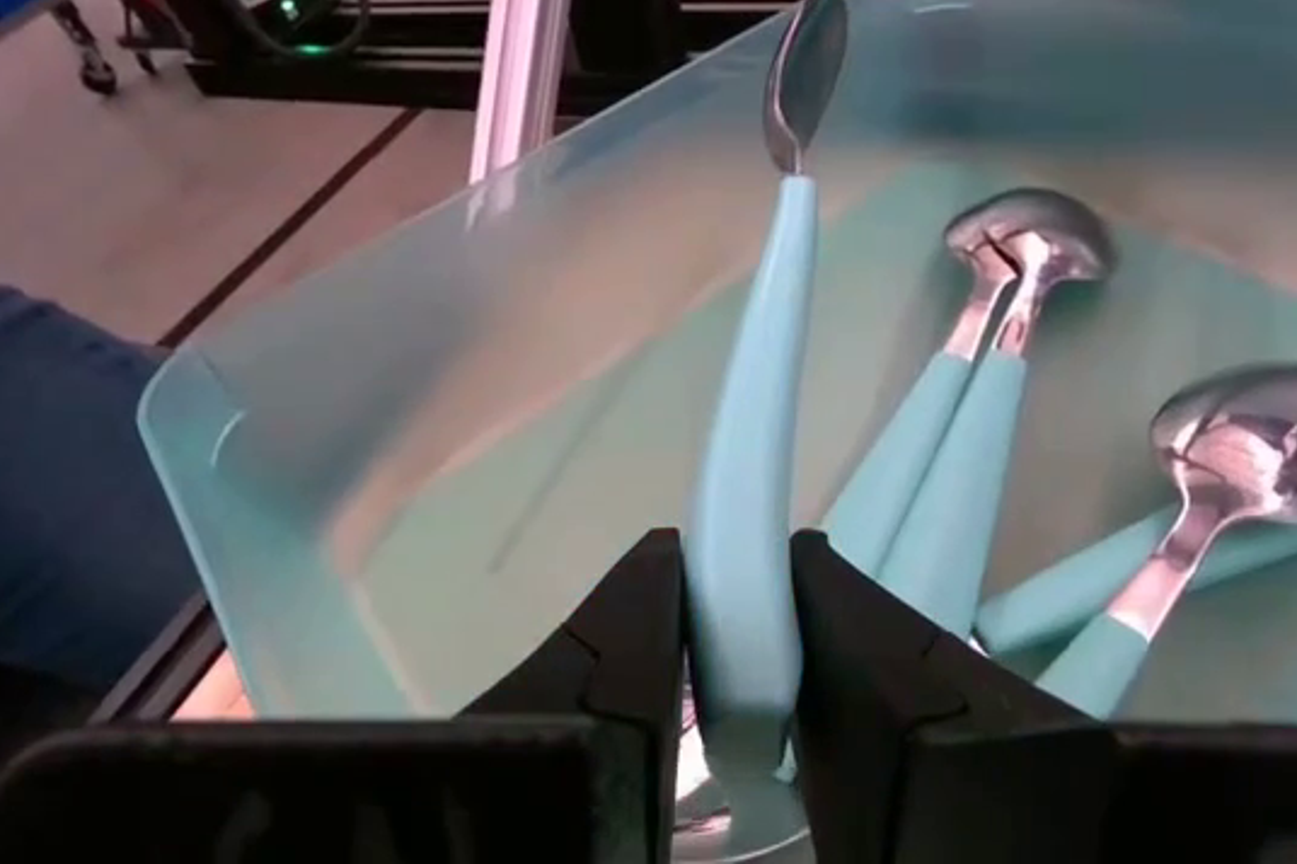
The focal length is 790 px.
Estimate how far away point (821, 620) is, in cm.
7.9
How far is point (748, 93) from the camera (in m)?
0.240
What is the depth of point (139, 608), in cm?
49.2
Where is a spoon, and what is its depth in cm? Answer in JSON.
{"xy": [1276, 436], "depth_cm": 16.4}
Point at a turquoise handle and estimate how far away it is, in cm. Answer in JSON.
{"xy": [862, 523], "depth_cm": 17.6}
